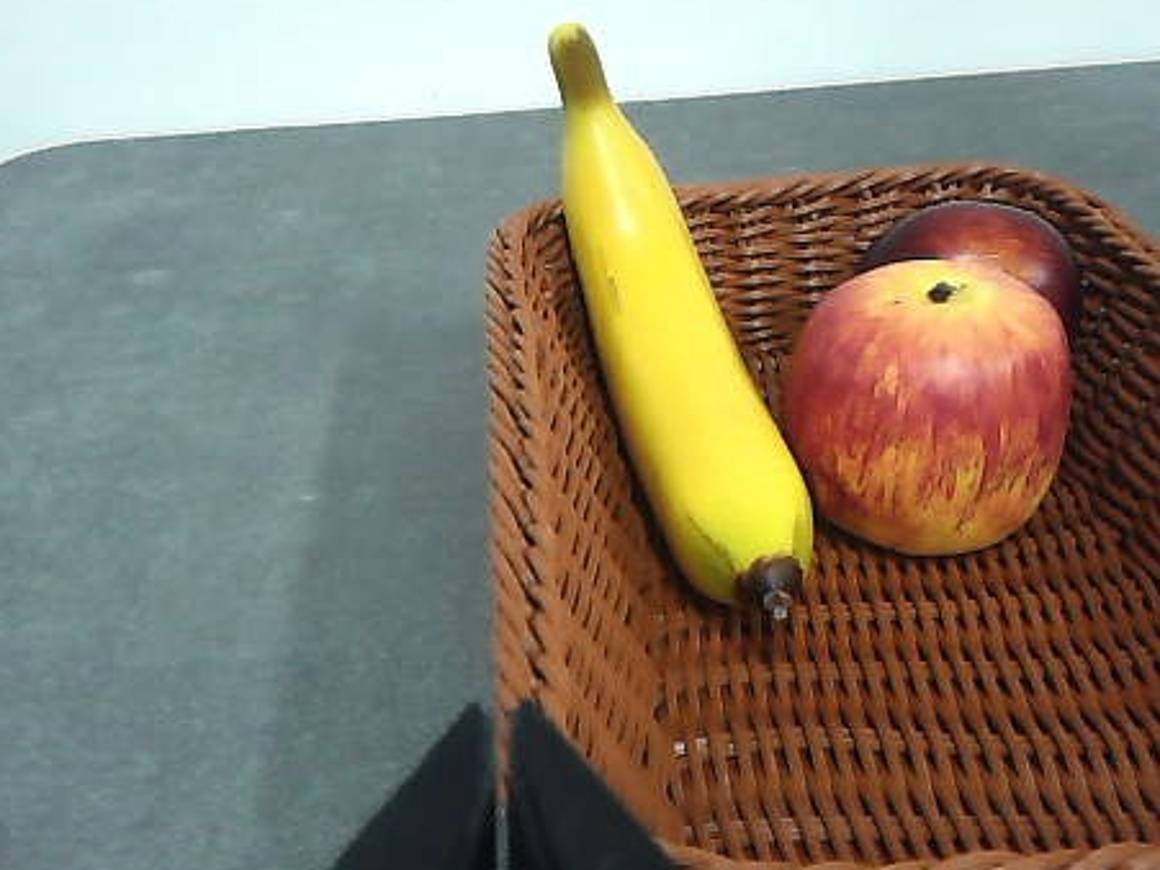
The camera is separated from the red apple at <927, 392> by 27.7 cm.
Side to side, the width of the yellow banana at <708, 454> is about 3.7 cm.
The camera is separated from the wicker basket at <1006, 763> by 25.3 cm.
